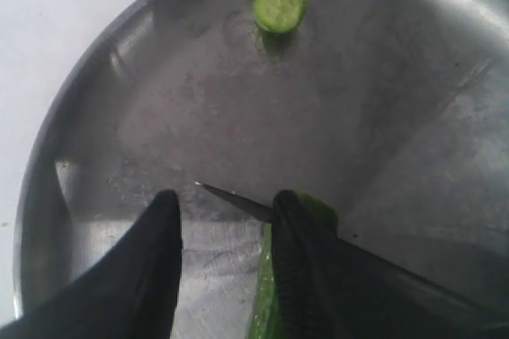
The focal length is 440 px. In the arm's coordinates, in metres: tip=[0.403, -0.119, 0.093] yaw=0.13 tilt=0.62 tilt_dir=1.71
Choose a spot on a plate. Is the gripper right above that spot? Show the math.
Plate: at (374, 111)
Going straight down, the gripper lands at: (224, 223)
Error right in the picture ~ 0.066 m
Error up in the picture ~ 0.048 m
Picture right, in the arm's axes = (cos(yaw), sin(yaw)) = (cos(0.13), sin(0.13)) = (0.992, 0.130)
Picture up, in the arm's axes = (-sin(yaw), cos(yaw)) = (-0.130, 0.992)
Move = error right * picture right + error up * picture up = 0.066 * (0.992, 0.130) + 0.048 * (-0.130, 0.992) = (0.059, 0.056) m
Target = tip + move = (0.403, -0.119) + (0.059, 0.056) = (0.462, -0.063) m
Distance to move = sqrt(0.059**2 + 0.056**2) = 0.081 m
Lined up (within 0.02 m)? 0.081 >= 0.02, so no
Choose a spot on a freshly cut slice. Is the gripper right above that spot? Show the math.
Freshly cut slice: at (280, 3)
Going straight down, the gripper lands at: (224, 223)
Error right in the picture ~ 0.024 m
Error up in the picture ~ 0.093 m
Picture right, in the arm's axes = (cos(yaw), sin(yaw)) = (cos(0.13), sin(0.13)) = (0.992, 0.130)
Picture up, in the arm's axes = (-sin(yaw), cos(yaw)) = (-0.130, 0.992)
Move = error right * picture right + error up * picture up = 0.024 * (0.992, 0.130) + 0.093 * (-0.130, 0.992) = (0.012, 0.095) m
Target = tip + move = (0.403, -0.119) + (0.012, 0.095) = (0.415, -0.024) m
Distance to move = sqrt(0.012**2 + 0.095**2) = 0.096 m
Lined up (within 0.02 m)? 0.096 >= 0.02, so no
